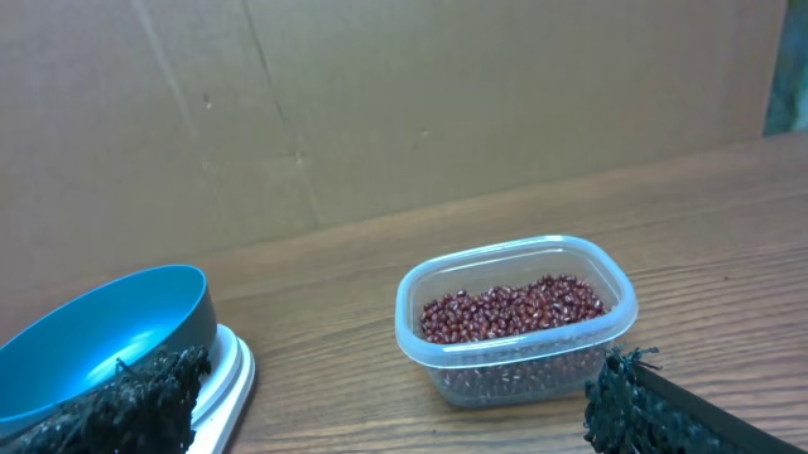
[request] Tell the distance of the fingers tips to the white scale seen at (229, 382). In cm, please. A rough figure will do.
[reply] 30cm.
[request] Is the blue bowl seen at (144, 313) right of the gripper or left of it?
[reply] Left.
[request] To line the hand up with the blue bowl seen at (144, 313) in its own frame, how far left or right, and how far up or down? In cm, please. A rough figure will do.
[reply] 25cm to the left, 17cm down.
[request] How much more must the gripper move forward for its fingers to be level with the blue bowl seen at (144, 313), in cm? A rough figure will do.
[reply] 25cm.
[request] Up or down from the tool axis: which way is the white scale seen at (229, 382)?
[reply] Down.
